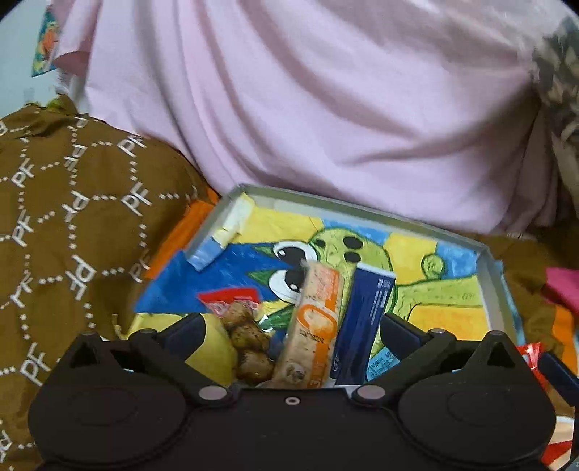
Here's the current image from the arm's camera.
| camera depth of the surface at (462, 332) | 23.9 centimeters |
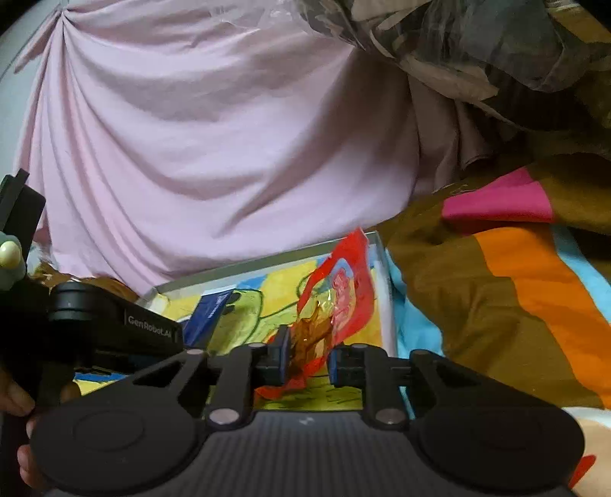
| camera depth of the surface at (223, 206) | 39.6 centimeters |
